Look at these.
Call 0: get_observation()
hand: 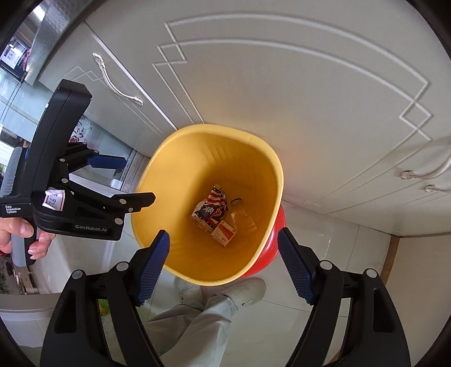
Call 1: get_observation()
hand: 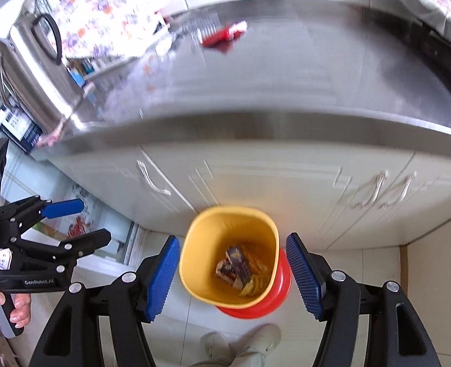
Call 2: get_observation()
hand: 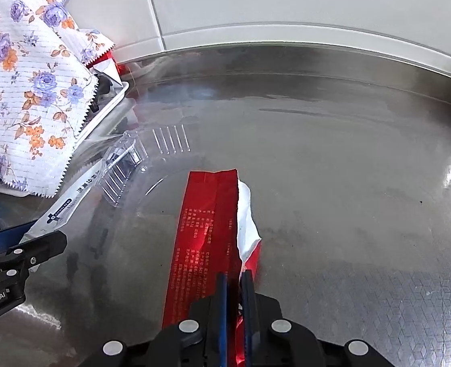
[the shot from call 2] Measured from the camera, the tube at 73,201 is 18.7 centimetres away.
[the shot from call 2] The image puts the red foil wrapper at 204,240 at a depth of 13.0 centimetres.
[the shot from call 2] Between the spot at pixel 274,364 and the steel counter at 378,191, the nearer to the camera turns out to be the spot at pixel 274,364.
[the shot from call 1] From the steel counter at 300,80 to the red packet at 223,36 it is 19.8 centimetres.
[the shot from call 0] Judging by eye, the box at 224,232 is 41.5 centimetres from the camera.
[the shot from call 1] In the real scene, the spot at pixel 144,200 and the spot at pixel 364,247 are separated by 86.0 centimetres, point to point.
